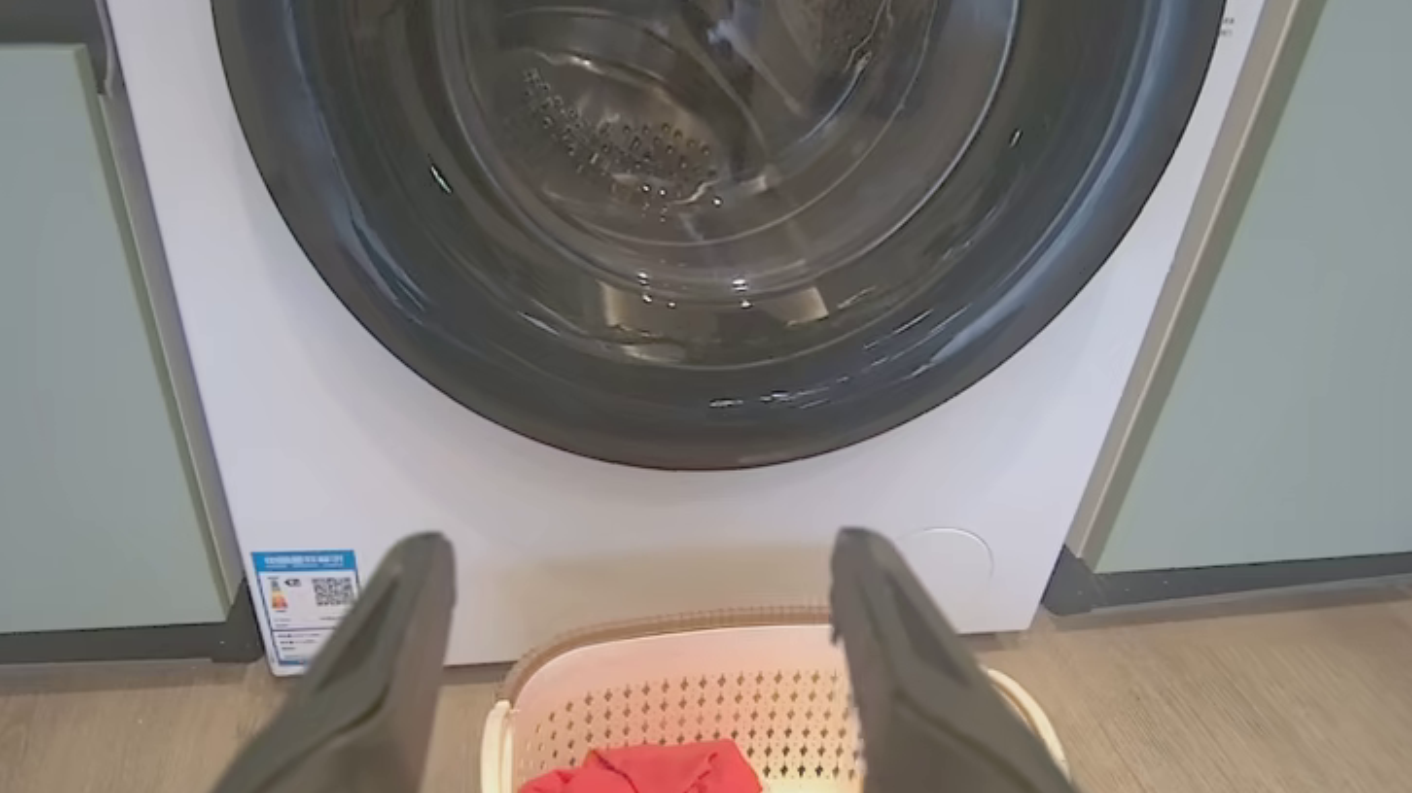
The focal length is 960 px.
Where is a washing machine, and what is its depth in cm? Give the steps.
Position in the image: (681, 82)
Opposite edges: (154, 222), (1185, 222)
Size in pixels = 1185 - 154 = 1031 px
Real size ≈ 59.5 cm
Depth = focal length × real size / size in pixels = 960 × 59.5 / 1031 = 55.4 cm
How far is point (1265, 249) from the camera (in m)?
0.61
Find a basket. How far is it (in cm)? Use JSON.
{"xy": [732, 675], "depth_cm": 62.8}
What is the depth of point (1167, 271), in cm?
63.3
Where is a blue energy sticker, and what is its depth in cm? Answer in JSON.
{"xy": [300, 578], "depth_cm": 65.9}
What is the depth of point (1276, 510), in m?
0.76
